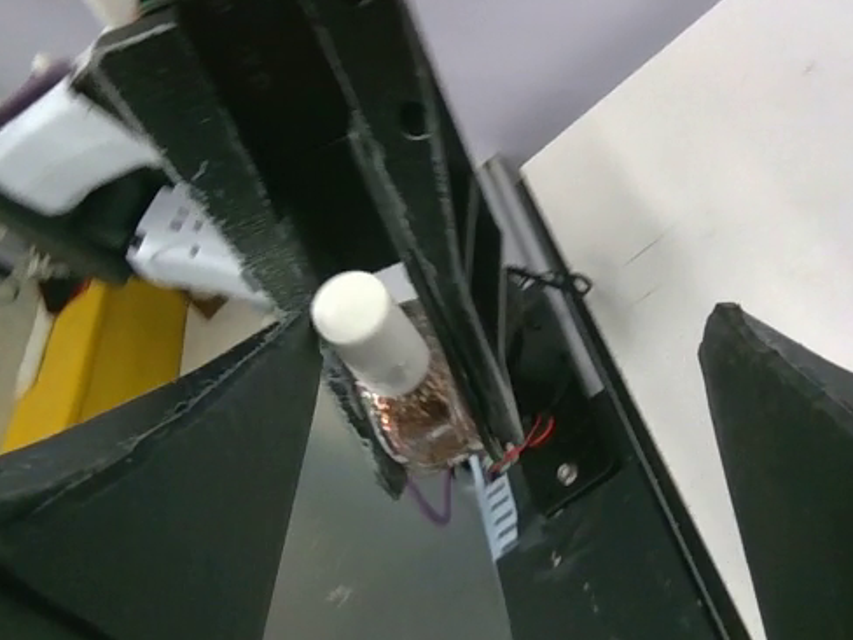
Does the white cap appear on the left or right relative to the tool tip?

left

